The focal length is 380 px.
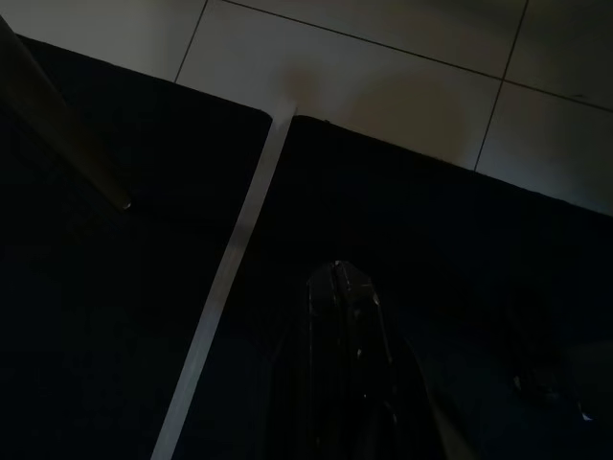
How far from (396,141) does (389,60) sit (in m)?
0.158

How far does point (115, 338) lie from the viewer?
663mm

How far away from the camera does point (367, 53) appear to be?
724mm

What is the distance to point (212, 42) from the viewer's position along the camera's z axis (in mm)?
742

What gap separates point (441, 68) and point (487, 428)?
0.633m

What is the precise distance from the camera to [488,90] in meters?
0.711

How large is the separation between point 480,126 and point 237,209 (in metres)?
0.467

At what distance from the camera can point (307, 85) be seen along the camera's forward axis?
71.9cm

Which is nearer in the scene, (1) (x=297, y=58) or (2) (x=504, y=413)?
(2) (x=504, y=413)

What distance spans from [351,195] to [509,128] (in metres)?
0.315

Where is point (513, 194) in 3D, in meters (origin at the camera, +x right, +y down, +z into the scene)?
(0.361, -0.062, 0.681)

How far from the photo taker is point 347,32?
73.2 centimetres

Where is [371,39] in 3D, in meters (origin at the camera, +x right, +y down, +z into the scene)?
(0.115, -0.359, 0.728)

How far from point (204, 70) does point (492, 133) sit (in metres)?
0.552

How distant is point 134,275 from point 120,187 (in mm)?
156

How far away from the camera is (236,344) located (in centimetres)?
65.3

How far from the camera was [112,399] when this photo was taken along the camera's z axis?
0.647 meters

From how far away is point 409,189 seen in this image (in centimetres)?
68.5

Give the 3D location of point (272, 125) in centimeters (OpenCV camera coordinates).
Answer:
(-6.9, -19.2, 70.9)
